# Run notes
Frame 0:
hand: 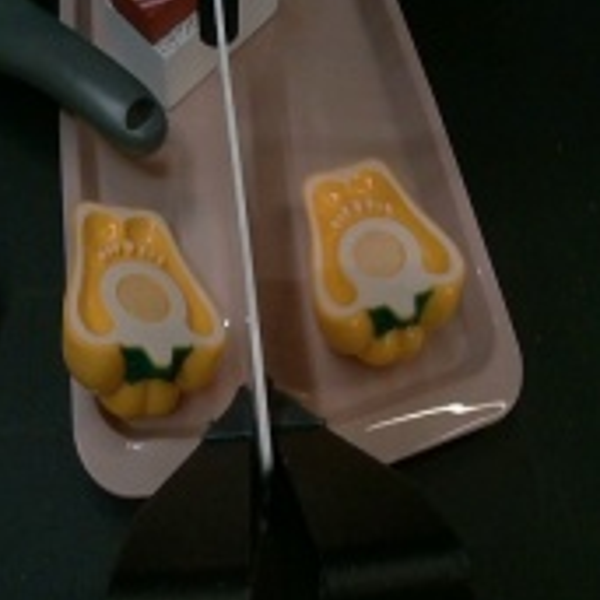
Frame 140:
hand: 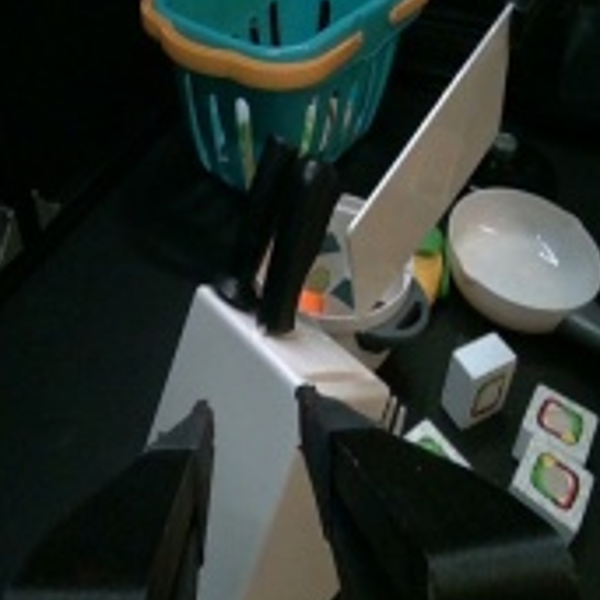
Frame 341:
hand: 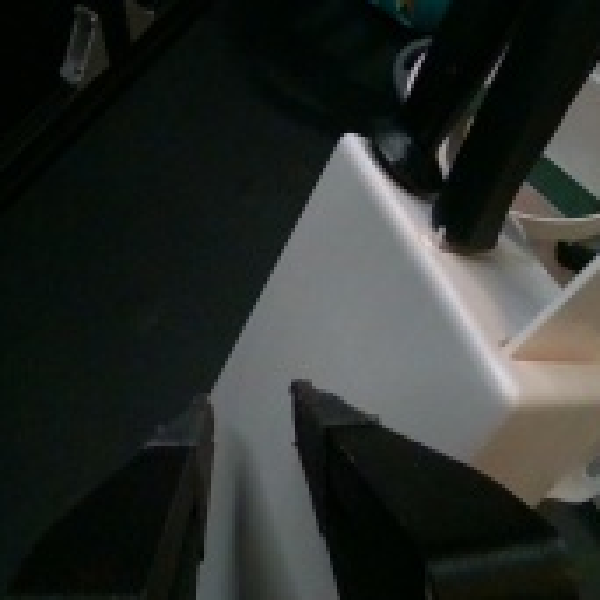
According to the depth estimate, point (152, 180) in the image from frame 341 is 32 cm from the camera.
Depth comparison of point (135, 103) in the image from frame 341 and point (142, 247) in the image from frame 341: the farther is point (135, 103) in the image from frame 341.
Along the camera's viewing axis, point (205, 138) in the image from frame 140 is 51 cm out.
